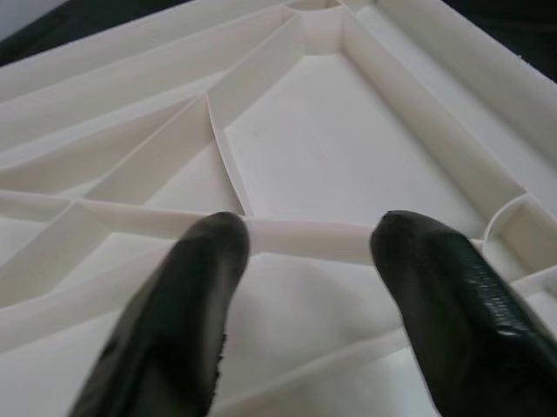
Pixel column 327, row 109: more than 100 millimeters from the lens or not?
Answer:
yes
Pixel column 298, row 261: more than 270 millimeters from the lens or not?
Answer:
no
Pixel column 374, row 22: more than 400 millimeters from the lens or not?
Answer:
no
